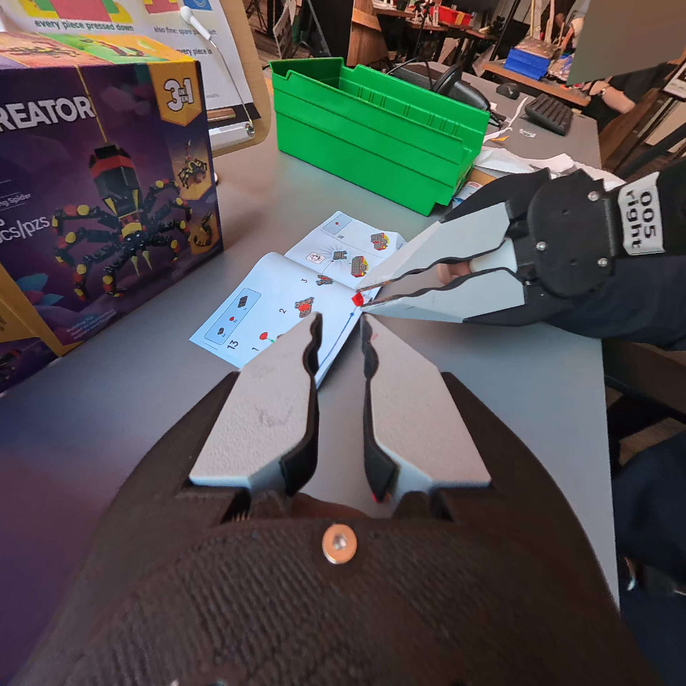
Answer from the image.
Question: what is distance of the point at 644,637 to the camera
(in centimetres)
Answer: Approx. 19.7 centimetres.

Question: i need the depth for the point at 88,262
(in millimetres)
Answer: Approx. 176 millimetres.

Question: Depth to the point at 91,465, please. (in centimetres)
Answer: Approx. 15.8 centimetres.

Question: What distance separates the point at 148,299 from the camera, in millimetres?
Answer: Approx. 230 millimetres.

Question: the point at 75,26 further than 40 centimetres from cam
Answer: No.

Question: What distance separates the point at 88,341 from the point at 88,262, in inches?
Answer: Approx. 2.3 inches.

